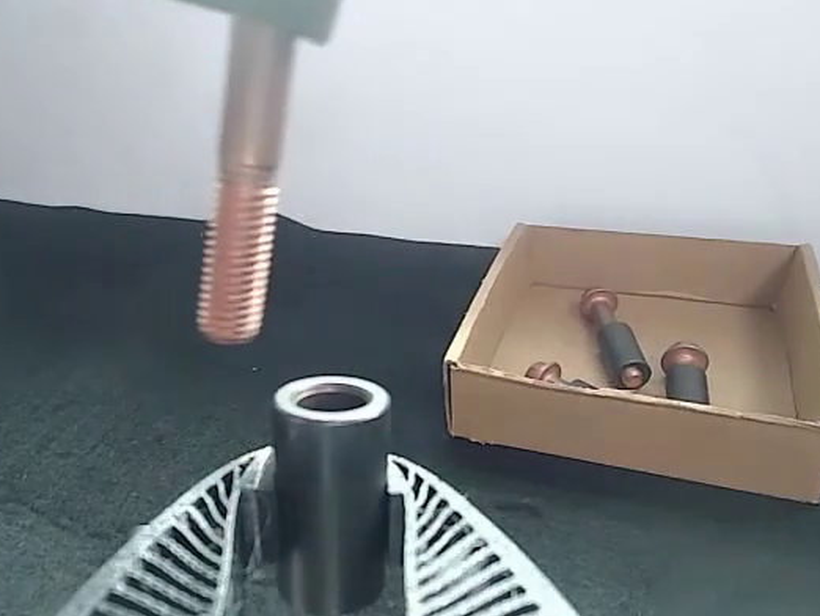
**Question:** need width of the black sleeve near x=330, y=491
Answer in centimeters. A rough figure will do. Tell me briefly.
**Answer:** The black sleeve near x=330, y=491 measures 2 centimeters across.

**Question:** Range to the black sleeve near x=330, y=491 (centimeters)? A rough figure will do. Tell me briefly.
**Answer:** From the lens, the black sleeve near x=330, y=491 is about 12 centimeters away.

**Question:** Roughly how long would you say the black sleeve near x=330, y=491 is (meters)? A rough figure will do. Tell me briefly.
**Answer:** In real life, the black sleeve near x=330, y=491 is about 0.04 meters long.

